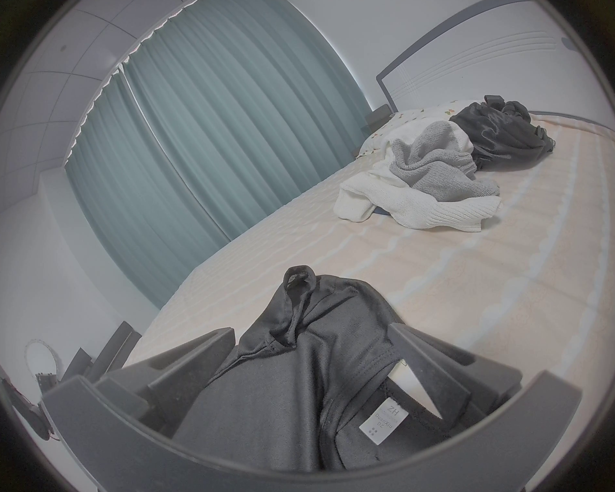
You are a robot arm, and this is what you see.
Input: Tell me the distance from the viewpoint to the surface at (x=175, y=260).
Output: About 152.1 cm.
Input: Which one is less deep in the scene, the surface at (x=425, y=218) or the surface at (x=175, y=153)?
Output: The surface at (x=425, y=218).
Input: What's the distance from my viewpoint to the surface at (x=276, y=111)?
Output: About 109.9 cm.
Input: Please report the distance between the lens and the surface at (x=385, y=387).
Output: About 9.6 cm.
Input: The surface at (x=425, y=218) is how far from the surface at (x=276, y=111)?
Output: About 143.2 cm.
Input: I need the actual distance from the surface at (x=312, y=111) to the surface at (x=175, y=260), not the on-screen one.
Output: About 196.0 cm.
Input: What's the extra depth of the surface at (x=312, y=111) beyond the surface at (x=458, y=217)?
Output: About 99.2 cm.
